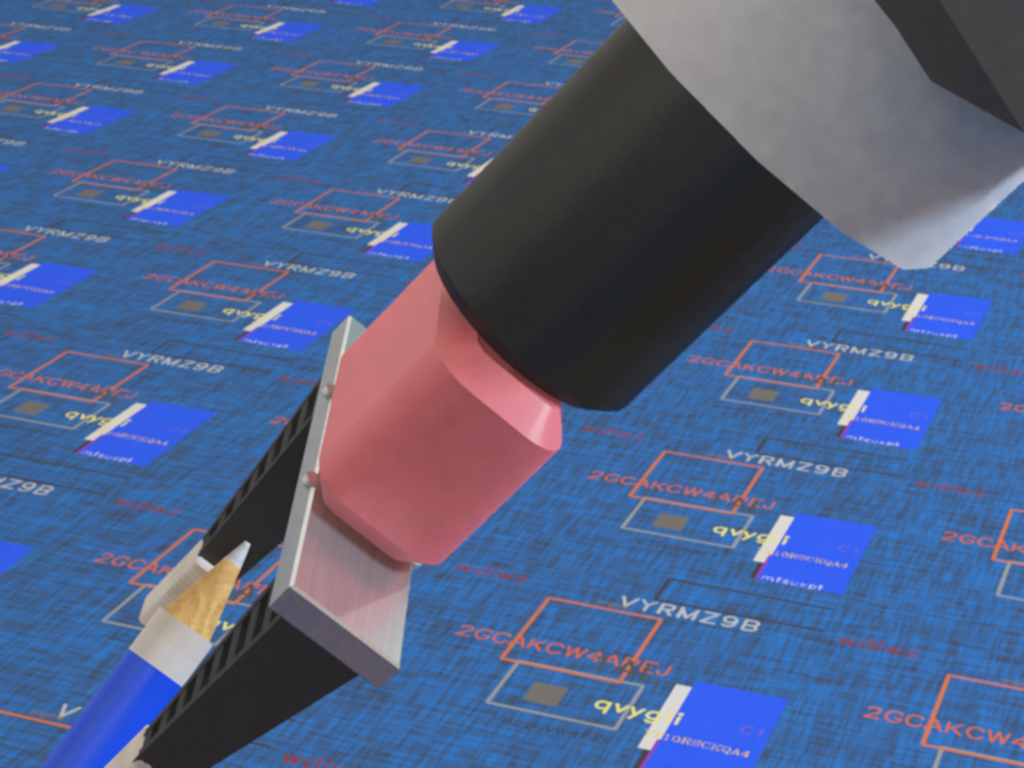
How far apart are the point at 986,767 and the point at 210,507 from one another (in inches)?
20.33

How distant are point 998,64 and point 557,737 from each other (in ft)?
2.79

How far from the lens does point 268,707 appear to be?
1.151 feet

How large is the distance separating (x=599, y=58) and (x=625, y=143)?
1.8cm

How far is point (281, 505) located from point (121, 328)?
124.8 cm

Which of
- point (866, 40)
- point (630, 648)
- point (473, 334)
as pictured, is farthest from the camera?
point (630, 648)

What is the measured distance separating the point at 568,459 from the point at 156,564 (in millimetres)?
299

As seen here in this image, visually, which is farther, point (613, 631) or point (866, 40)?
point (613, 631)

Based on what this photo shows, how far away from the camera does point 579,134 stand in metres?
0.34

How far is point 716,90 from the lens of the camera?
31.1 cm

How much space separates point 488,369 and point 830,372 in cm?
126.4

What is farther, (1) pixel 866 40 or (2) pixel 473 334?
(2) pixel 473 334

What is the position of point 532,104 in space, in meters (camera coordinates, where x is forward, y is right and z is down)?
(2.307, 0.022, -0.301)

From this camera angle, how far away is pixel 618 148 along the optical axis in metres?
0.34

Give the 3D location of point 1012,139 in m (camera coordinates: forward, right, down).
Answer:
(0.319, 0.075, -0.036)

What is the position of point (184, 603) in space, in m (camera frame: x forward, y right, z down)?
(0.412, -0.063, 0.042)

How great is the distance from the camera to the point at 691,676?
1.16 m

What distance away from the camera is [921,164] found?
0.32m

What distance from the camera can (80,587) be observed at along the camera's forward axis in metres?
1.24

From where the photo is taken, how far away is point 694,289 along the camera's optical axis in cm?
34.3

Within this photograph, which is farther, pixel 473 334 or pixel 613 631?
pixel 613 631

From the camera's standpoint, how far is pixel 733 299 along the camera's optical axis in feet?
1.16

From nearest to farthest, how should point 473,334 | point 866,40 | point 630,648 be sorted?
point 866,40 → point 473,334 → point 630,648
